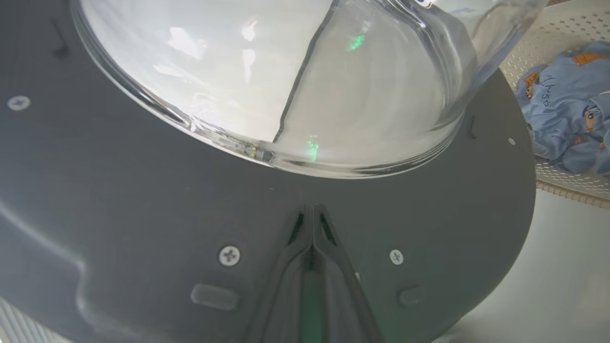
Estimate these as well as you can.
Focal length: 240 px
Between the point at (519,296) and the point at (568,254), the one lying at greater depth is the point at (519,296).
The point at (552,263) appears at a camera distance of 374 mm.
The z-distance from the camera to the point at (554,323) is 356 mm.
